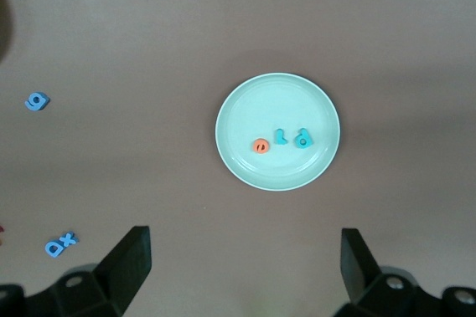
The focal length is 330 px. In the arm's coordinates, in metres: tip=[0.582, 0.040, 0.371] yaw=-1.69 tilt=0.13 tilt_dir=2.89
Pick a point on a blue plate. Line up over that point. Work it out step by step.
Blue plate: at (278, 108)
Spot straight below the gripper: (265, 99)
Offset right in the picture: about 0.021 m
Offset up in the picture: about -0.016 m
Picture right, in the arm's axes = (cos(yaw), sin(yaw)) = (cos(-1.69), sin(-1.69)) = (-0.119, -0.993)
Picture up, in the arm's axes = (-sin(yaw), cos(yaw)) = (0.993, -0.119)
Move = offset right * picture right + offset up * picture up = 0.021 * (-0.119, -0.993) + (-0.016) * (0.993, -0.119) = (-0.018, -0.019) m
New position = tip + move = (0.582, 0.040) + (-0.018, -0.019) = (0.564, 0.021) m
Distance to move = sqrt((-0.018)^2 + (-0.019)^2) = 0.026 m
Lined up to begin with (within 0.02 m)? 0.026 >= 0.02, so no
